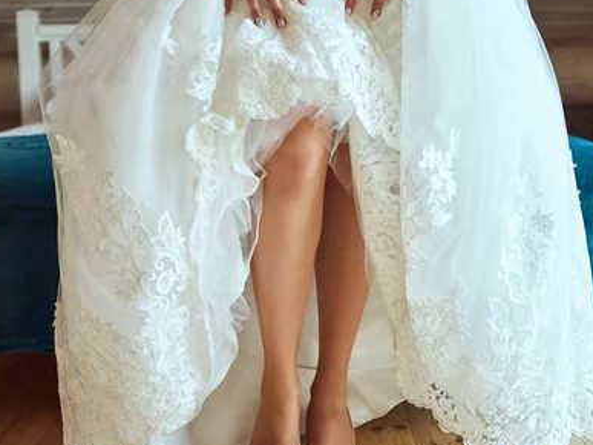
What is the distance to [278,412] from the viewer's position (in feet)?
3.93

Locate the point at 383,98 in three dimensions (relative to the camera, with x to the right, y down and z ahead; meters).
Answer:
(0.11, -0.16, 1.09)

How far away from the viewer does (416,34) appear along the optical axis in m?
1.09

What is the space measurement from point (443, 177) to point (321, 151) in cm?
16

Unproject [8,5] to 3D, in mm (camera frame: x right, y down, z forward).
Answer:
(-871, -656, 2654)

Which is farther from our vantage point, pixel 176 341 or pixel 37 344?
pixel 37 344

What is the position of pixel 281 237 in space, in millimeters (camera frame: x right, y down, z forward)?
(-20, 19, 1127)

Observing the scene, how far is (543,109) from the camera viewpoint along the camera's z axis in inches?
44.5

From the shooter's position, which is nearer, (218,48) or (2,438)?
(218,48)

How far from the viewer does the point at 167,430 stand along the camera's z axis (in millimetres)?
1136

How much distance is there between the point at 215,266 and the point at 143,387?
18 centimetres

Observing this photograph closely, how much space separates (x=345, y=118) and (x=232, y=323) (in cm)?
31

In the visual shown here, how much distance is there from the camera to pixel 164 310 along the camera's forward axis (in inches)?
42.3

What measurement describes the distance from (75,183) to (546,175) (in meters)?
0.60

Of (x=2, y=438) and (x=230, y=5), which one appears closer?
(x=230, y=5)

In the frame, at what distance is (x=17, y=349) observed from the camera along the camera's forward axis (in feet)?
4.82

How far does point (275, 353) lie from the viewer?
1186 mm

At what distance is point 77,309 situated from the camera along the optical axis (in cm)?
111

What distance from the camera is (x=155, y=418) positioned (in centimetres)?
111

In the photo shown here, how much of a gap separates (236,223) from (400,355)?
28 cm

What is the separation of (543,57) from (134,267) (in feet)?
2.03
